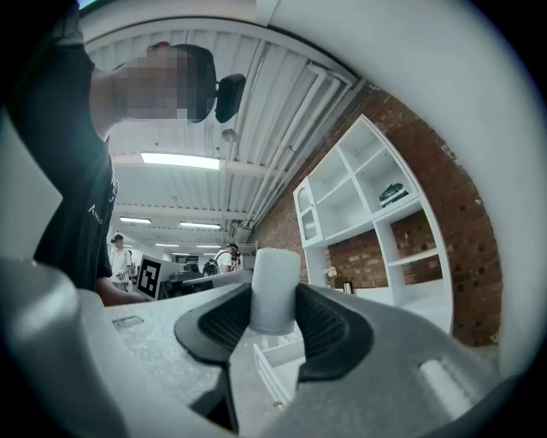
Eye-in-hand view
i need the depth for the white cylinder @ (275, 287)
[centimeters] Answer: Approx. 9.7 cm
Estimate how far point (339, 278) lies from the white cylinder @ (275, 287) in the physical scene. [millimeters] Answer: Approx. 1331 mm
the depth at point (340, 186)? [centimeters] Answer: Approx. 89.4 cm
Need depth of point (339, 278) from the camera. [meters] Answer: Approx. 1.138 m
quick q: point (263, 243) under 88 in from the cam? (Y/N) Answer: N
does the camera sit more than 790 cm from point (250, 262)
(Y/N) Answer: N
